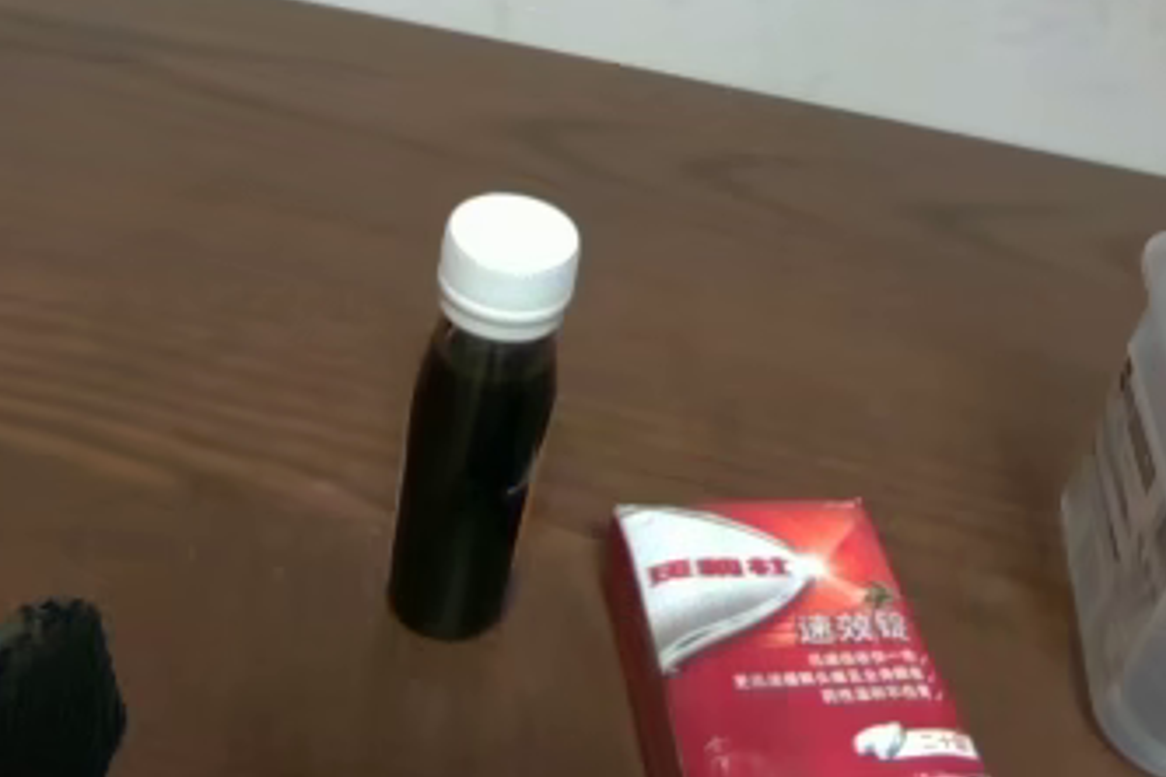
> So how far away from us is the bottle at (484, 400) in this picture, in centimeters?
25.0 cm.
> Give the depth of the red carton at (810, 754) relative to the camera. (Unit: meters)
0.244 m.
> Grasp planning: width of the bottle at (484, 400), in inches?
1.2 in.
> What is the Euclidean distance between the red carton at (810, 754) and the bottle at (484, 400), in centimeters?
10.4 cm.
